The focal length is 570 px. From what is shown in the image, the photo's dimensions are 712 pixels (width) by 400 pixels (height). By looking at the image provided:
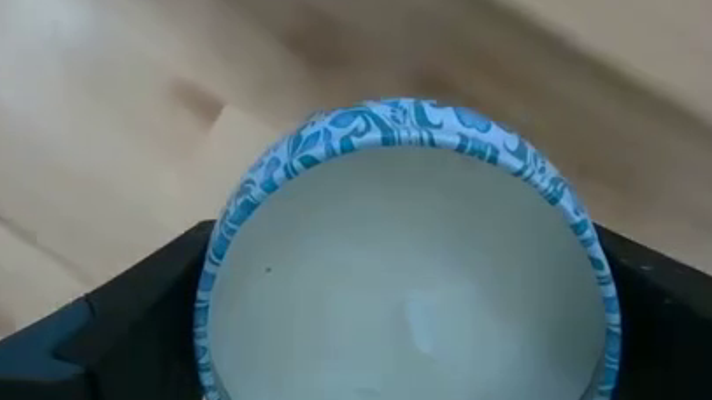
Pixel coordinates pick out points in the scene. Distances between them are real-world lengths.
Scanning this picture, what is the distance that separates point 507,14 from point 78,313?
149 mm

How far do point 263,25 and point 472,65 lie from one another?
0.233ft

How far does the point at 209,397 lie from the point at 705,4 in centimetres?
16.8

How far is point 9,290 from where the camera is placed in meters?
0.226

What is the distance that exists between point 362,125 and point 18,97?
0.628 feet

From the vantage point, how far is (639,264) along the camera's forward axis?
8.5 cm

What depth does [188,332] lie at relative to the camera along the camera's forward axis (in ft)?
0.279

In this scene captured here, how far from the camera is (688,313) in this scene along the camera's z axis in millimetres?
72

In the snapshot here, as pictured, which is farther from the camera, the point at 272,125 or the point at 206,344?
the point at 272,125

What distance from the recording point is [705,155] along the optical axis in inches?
6.59

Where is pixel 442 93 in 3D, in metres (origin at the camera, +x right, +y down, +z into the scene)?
(0.028, -0.034, 0.180)

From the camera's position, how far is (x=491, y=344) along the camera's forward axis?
8.5 cm

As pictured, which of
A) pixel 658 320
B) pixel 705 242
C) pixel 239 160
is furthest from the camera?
pixel 239 160

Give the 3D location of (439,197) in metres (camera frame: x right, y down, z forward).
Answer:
(0.011, -0.001, 0.078)

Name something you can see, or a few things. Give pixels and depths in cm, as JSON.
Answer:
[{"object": "small round tin candle", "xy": [409, 286], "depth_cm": 8.3}]

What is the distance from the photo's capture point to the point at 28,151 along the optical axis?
8.45 inches

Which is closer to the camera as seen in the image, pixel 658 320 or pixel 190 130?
pixel 658 320

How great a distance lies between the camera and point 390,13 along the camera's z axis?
17.9 cm
